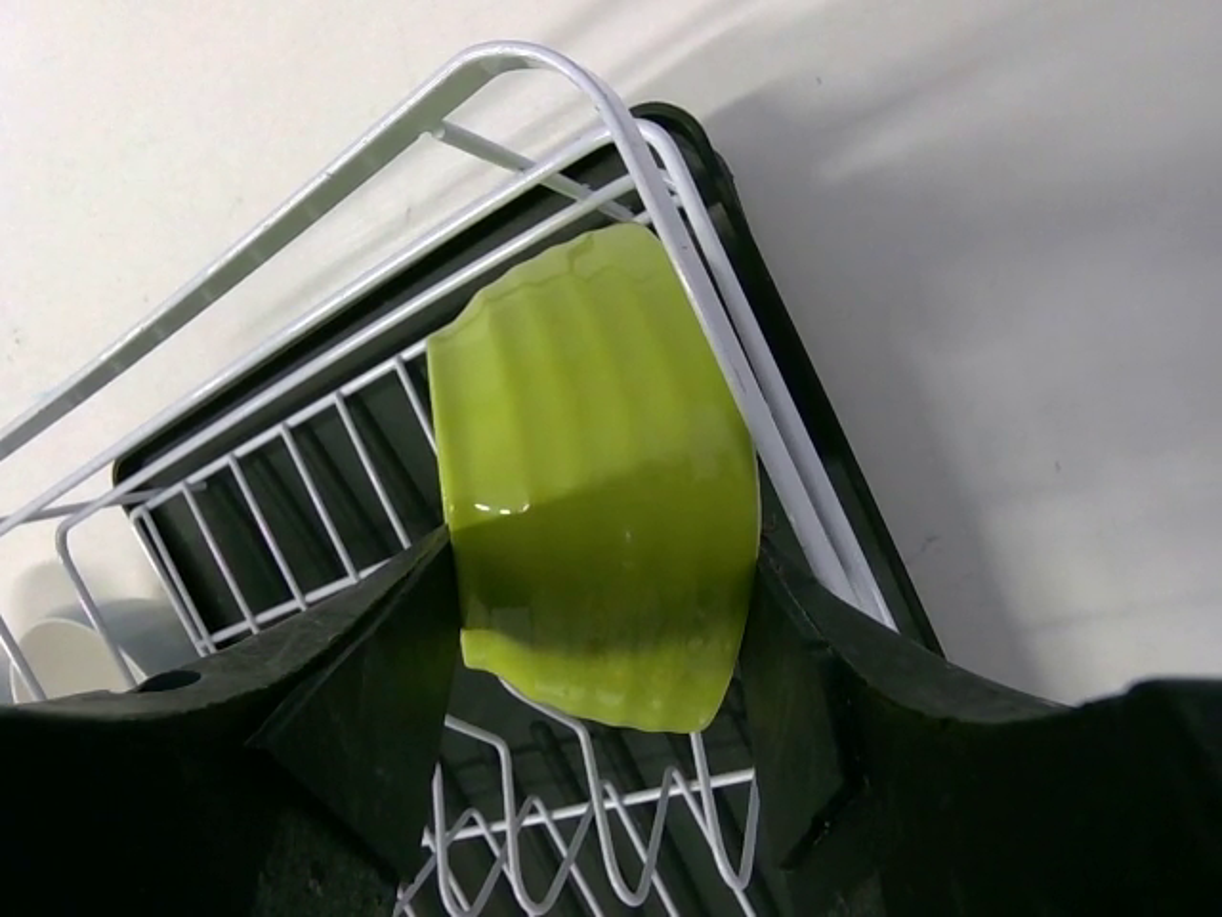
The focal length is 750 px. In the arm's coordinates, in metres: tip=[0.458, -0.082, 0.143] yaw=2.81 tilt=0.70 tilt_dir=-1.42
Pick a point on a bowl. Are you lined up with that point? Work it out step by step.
Bowl: pixel (592, 478)
Where the gripper would land, going straight down: (599, 548)
Error right in the picture ≈ 0.007 m
Error up in the picture ≈ 0.020 m
Picture right, in the arm's axes = (cos(yaw), sin(yaw)) = (cos(2.81), sin(2.81)) = (-0.946, 0.326)
Picture up, in the arm's axes = (-sin(yaw), cos(yaw)) = (-0.326, -0.946)
Move = error right · picture right + error up · picture up = 0.007 · (-0.946, 0.326) + 0.020 · (-0.326, -0.946) = (-0.013, -0.017) m
Target = tip + move = (0.458, -0.082) + (-0.013, -0.017) = (0.445, -0.099) m
Distance to move = √((-0.013)² + (-0.017)²) = 0.021 m
Lined up (within 0.02 m)? 0.021 ≥ 0.02, so no
